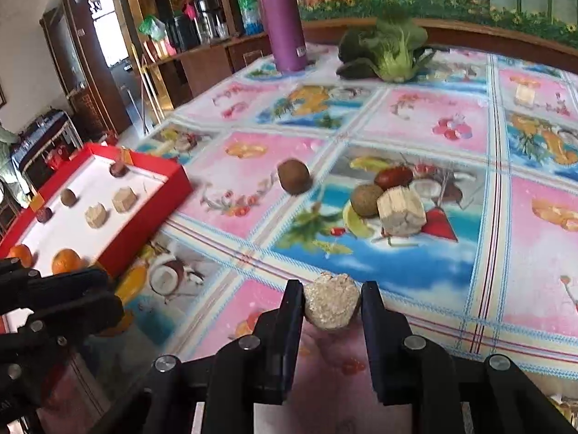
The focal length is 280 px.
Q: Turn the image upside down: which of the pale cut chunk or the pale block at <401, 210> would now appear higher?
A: the pale cut chunk
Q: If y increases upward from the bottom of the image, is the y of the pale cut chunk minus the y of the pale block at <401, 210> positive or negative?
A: negative
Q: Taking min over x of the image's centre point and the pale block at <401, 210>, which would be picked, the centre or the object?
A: the centre
